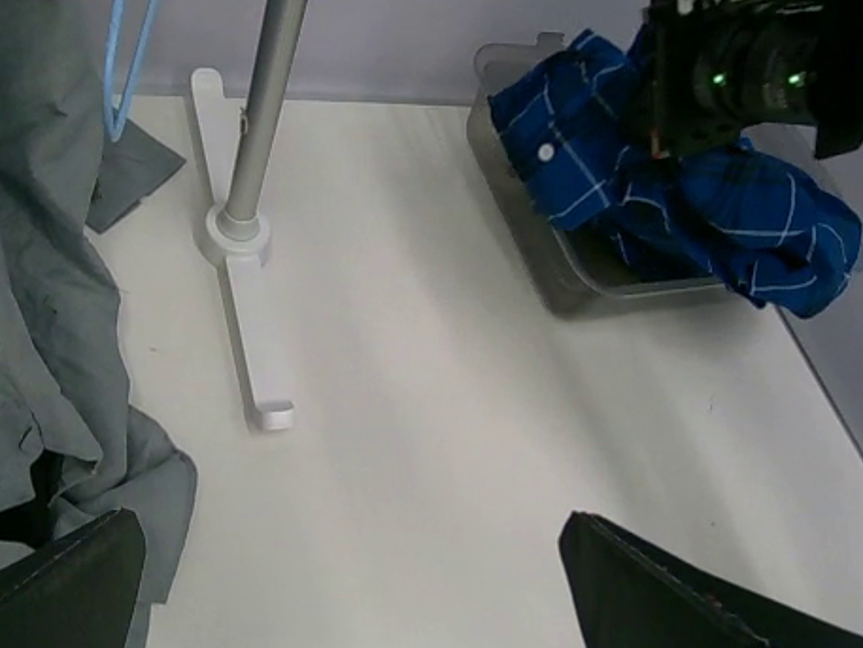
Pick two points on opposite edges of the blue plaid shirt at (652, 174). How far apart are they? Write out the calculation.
Real size: about 31.6 cm
Opposite edges: (533, 70), (813, 313)
Apparent size = sqrt((813 - 533)^2 + (313 - 70)^2) = 371 px
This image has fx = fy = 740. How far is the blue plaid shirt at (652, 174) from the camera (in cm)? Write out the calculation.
Distance from the camera = focal length * real size / apparent size = 740 * 31.6 / 371 = 63.0 cm
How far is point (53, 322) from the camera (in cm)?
48.5
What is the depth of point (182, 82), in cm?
70.4
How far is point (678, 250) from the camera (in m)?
0.64
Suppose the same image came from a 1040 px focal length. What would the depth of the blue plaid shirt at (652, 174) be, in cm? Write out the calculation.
Distance from the camera = focal length * real size / apparent size = 1040 * 31.6 / 371 = 88.6 cm
